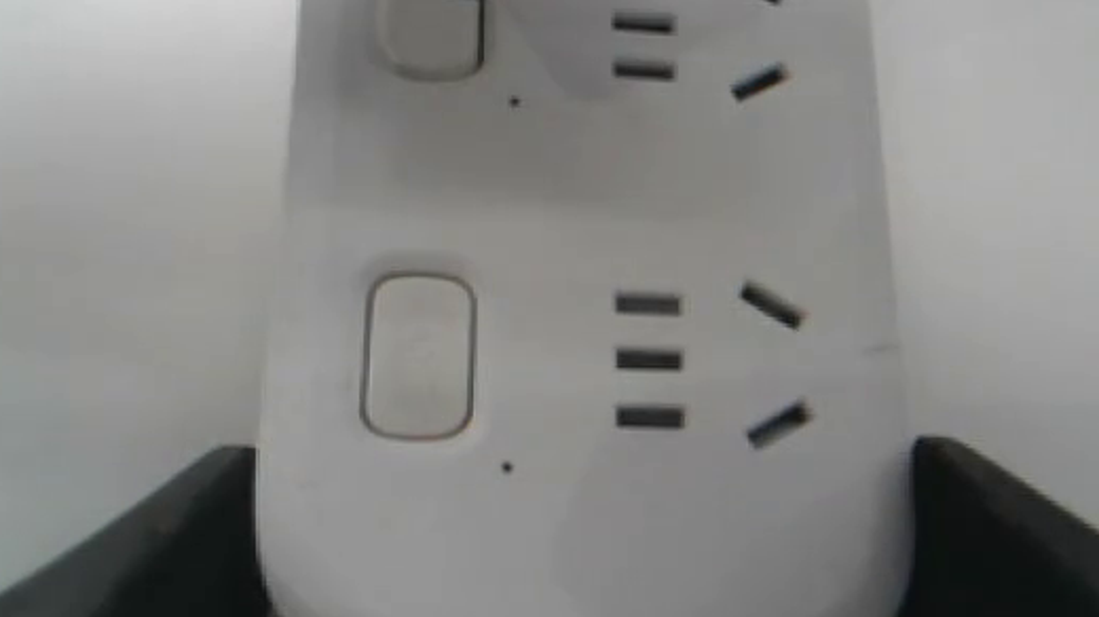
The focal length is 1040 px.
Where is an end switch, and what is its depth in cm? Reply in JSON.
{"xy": [419, 356], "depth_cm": 10.7}
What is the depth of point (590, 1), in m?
0.12
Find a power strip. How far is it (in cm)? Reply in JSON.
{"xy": [578, 525], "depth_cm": 10.5}
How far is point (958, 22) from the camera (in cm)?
16.5
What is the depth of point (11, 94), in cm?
14.1
